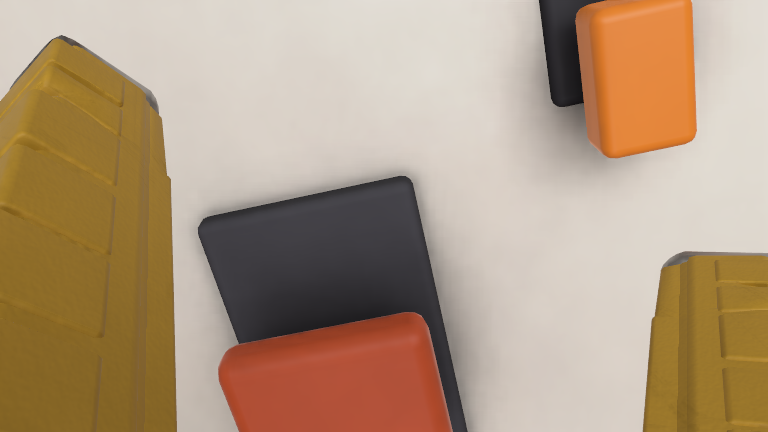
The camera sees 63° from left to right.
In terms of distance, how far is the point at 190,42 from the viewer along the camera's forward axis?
0.259 meters

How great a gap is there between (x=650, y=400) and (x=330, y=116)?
0.667ft

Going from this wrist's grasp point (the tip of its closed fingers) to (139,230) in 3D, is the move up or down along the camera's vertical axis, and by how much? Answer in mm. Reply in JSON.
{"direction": "up", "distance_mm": 24}

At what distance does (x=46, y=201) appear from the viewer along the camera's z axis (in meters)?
0.069

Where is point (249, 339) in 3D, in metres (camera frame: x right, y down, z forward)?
(-0.065, 0.059, 0.303)

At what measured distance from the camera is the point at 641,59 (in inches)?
8.57

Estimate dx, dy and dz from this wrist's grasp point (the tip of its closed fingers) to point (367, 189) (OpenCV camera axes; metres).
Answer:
(-0.004, -0.037, 0.142)

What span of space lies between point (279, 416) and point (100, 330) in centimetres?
21.2

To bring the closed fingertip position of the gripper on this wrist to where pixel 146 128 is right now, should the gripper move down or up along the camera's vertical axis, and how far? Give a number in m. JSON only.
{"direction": "up", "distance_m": 0.040}

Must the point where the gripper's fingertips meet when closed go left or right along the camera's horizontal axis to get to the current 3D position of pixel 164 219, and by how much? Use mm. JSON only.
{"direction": "left", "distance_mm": 28}

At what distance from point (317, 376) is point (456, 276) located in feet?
0.279

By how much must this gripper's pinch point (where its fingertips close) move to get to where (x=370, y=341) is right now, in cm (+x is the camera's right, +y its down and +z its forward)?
(-0.2, 2.4, 11.8)

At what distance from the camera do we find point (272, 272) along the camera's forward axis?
0.947 feet

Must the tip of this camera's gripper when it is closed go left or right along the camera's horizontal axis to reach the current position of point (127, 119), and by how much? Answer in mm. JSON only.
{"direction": "left", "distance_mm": 37}

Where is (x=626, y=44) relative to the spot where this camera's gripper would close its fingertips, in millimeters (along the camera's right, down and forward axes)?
(86, -84, 83)

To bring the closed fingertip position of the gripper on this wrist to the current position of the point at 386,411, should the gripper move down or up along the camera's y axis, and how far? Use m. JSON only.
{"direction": "down", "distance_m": 0.055}

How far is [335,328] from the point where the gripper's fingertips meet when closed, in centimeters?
13.1

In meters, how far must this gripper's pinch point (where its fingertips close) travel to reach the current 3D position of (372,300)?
0.162

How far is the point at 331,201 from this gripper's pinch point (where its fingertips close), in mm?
148

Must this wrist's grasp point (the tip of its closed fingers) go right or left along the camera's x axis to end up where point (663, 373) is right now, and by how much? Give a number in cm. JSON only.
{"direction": "right", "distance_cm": 4.5}
